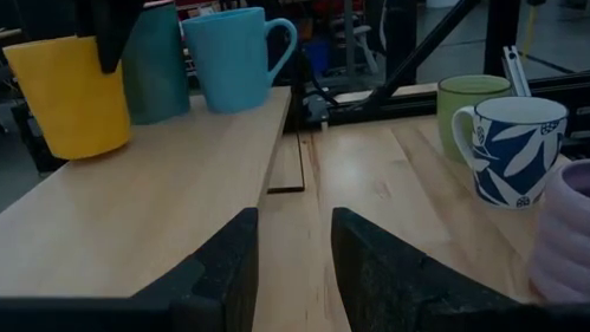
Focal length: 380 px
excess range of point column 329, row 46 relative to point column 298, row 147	2520 millimeters.
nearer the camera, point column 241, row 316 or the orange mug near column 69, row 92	Point column 241, row 316.
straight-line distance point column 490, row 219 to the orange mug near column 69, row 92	431 millimeters.
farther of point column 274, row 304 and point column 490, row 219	Point column 490, row 219.
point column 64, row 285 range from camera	173 millimeters.
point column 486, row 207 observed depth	452 millimeters.
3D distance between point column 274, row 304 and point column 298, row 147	343 millimeters.
